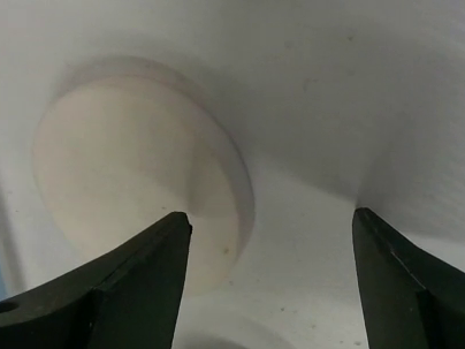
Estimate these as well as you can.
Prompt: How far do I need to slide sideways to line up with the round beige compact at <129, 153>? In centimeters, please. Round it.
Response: Estimate: 5 cm to the left.

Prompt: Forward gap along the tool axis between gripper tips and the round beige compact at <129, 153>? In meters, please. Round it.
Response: Still 0.03 m.

